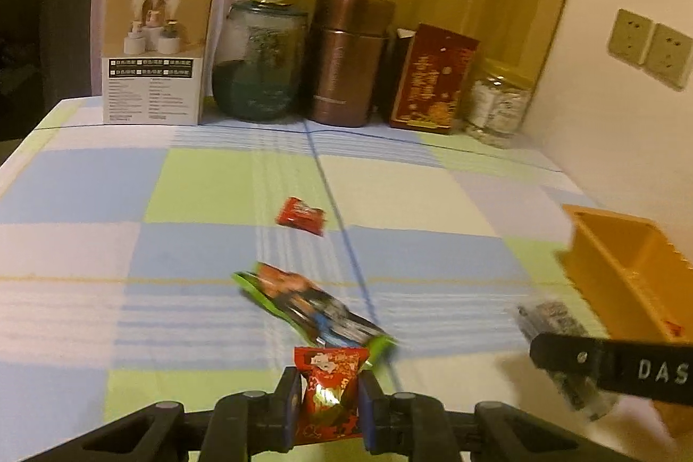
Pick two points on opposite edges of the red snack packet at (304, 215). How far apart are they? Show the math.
True size ≈ 3.9 cm
Endpoints: (281, 209), (323, 221)
Size in the image = √((323 - 281)² + (221 - 209)²) = 44 px
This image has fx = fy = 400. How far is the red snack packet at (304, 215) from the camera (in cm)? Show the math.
Depth = focal length · true size / size in the image = 400 · 3.9 / 44 = 35.5 cm
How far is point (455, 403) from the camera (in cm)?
23.6
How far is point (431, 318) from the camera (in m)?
0.289
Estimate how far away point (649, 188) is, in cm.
43.8
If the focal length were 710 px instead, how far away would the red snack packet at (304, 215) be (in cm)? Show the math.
Depth = focal length · true size / size in the image = 710 · 3.9 / 44 = 62.9 cm
